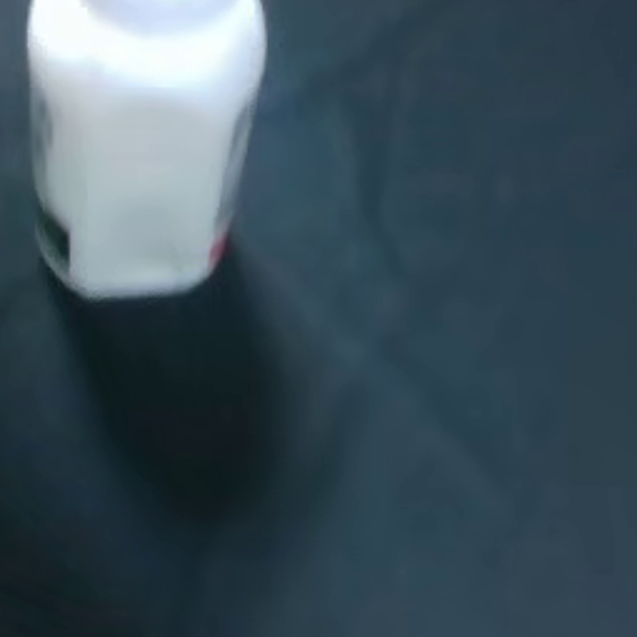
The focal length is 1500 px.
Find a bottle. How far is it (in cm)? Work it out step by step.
Pixel: (143, 41)
Edge pixels: (28, 61), (263, 61)
Span in the image = 263 - 28 = 235 px
Physical span ≈ 5.6 cm
Depth = focal length * physical span / span in the image = 1500 * 5.6 / 235 = 35.7 cm
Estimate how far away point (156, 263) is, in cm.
43.3
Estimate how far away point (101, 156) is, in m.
0.375
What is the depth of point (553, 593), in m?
0.435
